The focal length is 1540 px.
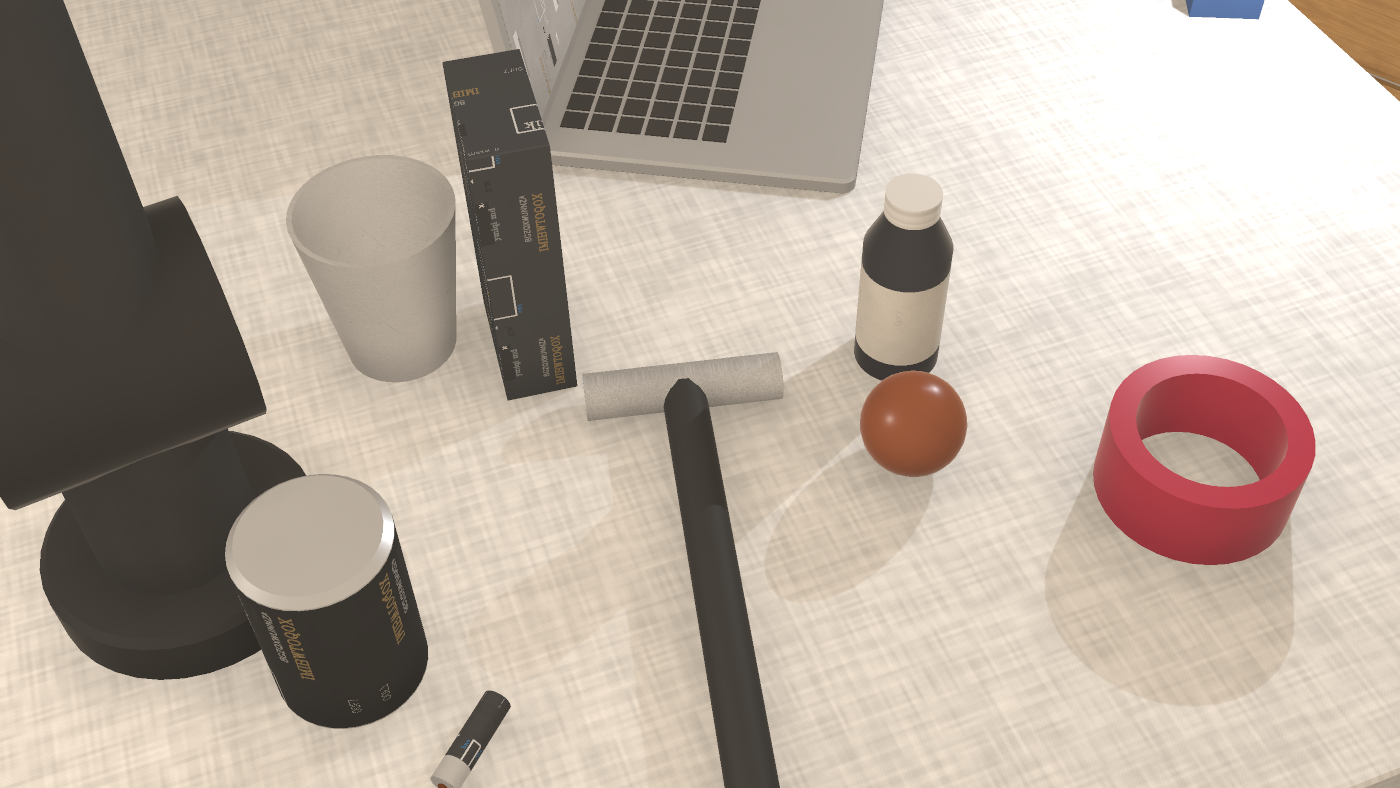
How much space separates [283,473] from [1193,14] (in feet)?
2.364

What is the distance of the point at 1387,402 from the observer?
0.861m

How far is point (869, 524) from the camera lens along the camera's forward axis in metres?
0.811

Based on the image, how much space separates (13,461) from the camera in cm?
62.7

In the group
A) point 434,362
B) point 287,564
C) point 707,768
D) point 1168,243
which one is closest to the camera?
point 287,564

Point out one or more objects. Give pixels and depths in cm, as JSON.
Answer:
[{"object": "battery", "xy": [471, 741], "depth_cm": 71.4}, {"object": "can", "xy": [329, 599], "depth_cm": 65.6}]

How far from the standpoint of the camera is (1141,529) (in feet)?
2.595

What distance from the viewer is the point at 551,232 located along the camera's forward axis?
78.7 centimetres

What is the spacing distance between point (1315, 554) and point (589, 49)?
0.580 metres

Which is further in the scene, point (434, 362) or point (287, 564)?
point (434, 362)

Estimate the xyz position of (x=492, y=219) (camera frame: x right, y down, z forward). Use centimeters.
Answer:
(-10.4, -8.8, 77.0)

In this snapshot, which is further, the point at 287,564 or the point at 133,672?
the point at 133,672

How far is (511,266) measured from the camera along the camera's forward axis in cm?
79.7

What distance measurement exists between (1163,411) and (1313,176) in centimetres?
25.9

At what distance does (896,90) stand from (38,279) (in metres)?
0.626

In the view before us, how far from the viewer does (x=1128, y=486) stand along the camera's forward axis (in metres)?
0.782

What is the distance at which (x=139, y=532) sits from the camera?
0.708 meters

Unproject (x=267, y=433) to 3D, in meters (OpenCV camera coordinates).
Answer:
(-0.242, 0.022, 0.859)
